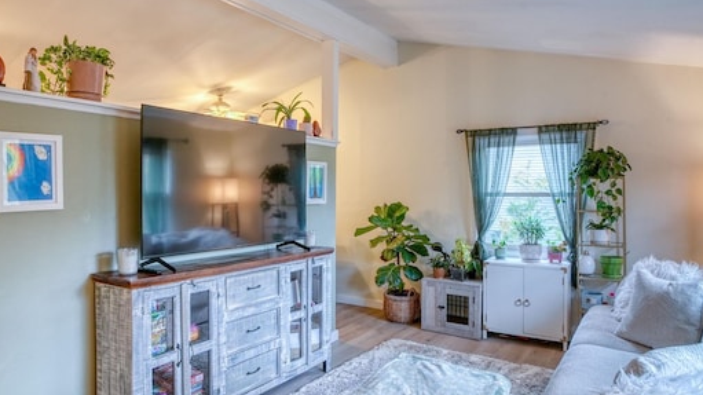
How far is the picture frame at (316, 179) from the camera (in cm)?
418.8
